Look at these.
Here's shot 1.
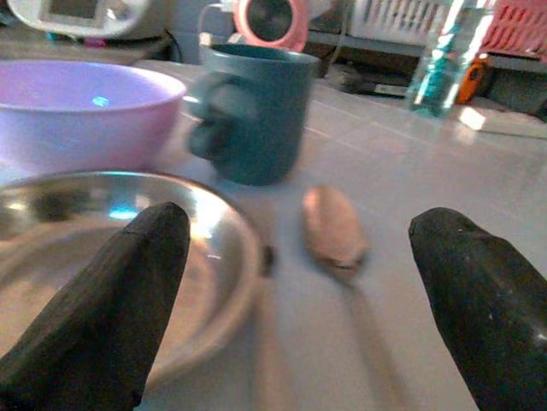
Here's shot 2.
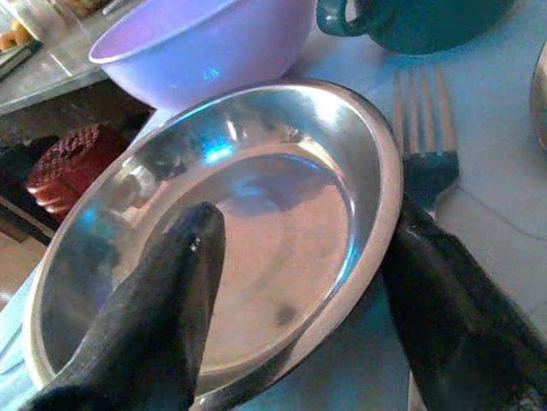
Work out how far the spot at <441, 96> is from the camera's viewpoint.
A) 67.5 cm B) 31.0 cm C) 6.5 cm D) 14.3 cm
D
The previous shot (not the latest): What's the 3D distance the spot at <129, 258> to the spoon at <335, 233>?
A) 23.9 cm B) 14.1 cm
B
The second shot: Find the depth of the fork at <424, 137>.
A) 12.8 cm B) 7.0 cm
A
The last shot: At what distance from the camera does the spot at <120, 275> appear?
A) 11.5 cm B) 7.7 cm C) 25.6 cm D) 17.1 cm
D
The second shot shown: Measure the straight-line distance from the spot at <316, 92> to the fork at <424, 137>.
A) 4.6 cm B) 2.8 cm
A
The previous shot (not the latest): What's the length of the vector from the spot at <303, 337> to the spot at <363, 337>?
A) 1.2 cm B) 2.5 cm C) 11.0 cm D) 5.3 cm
B
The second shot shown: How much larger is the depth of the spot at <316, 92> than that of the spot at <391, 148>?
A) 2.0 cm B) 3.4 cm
B
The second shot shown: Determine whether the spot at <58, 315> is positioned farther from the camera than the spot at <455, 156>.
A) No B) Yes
B
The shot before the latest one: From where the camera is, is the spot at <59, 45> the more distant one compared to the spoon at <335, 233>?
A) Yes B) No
A
